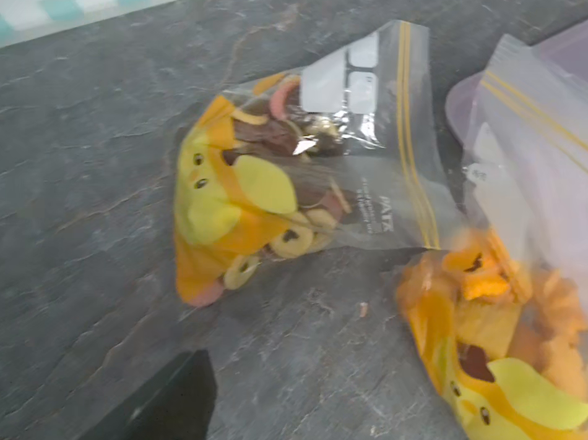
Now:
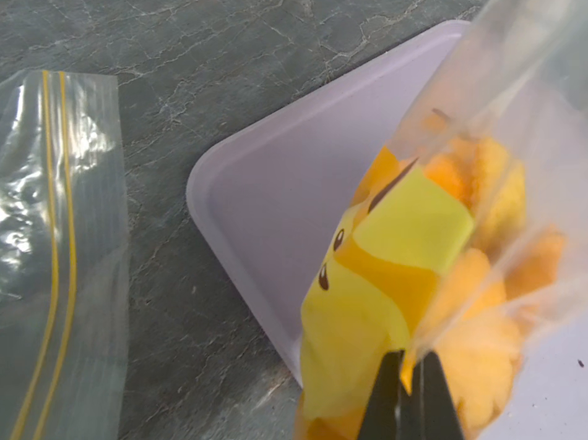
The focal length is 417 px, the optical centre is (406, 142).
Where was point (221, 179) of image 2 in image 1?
[462, 106]
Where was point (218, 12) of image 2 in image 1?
out of view
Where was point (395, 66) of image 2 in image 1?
[579, 38]
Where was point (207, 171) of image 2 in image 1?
[452, 99]
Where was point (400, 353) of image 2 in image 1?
moved
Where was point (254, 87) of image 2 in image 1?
[475, 47]
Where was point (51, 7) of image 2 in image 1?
out of view
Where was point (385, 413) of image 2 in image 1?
on the gripper
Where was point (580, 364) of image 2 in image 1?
out of view
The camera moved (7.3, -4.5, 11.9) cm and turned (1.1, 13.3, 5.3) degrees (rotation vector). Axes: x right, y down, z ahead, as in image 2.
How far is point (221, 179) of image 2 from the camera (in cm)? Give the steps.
Match in image 1: (462, 106)
Lens distortion: small
With the camera's turn undone = (462, 106) rotated by (-1.1, -13.3, -5.3) degrees = (362, 114)
Disparity in x = 362 − 221 = 141 px
Pixels from centre = 362 − 406 = -44 px
Depth = (focal length × move right − pixels from centre × move ahead) / disparity = (417 × 7.3 − (-44) × 11.9) / 141 = (3044.1 − (-523.6)) / 141 = 3567.7 / 141 = 25.3 cm
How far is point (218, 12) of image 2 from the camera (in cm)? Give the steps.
Match in image 1: out of view, so can't triangulate
Depth ≈ 32.5 cm
